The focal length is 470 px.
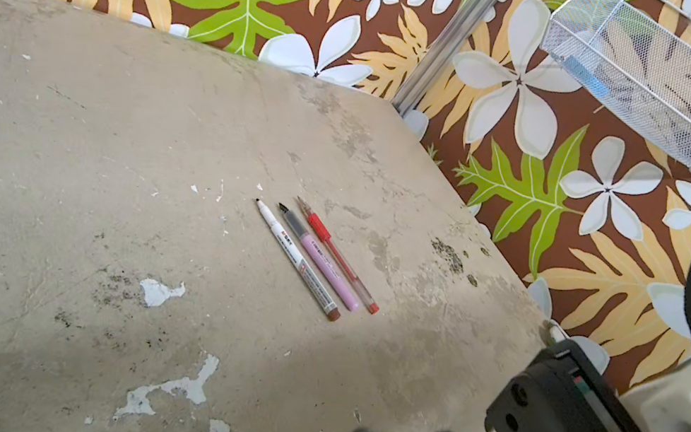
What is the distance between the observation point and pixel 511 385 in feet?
0.555

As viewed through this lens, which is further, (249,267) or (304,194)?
(304,194)

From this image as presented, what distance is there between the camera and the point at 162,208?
39.8 centimetres

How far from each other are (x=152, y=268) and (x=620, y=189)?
64.2cm

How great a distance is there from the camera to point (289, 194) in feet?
1.664

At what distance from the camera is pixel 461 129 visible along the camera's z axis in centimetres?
88.0

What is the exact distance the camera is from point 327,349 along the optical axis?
1.310ft

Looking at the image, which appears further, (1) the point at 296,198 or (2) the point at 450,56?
(2) the point at 450,56

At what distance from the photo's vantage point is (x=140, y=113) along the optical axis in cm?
45.7

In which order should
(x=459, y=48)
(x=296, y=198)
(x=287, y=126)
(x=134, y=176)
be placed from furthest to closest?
(x=459, y=48) → (x=287, y=126) → (x=296, y=198) → (x=134, y=176)

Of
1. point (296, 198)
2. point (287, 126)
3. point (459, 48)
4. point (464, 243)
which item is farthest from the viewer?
point (459, 48)

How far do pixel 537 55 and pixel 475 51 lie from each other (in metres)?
0.126

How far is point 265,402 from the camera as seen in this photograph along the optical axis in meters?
0.338

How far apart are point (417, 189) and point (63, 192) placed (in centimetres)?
46.2

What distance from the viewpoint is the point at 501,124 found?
2.686 feet

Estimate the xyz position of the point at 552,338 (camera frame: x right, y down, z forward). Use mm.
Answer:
(284, 155, 625)

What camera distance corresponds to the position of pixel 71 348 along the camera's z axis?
0.293m

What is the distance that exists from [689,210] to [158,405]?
2.221 feet

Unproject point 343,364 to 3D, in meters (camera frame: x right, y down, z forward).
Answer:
(0.001, 0.114, 0.400)

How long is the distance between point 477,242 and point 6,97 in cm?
57.1

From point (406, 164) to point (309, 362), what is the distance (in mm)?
421

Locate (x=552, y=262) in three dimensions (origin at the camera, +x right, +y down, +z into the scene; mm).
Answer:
(344, 72, 755)

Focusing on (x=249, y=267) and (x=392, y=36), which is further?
(x=392, y=36)
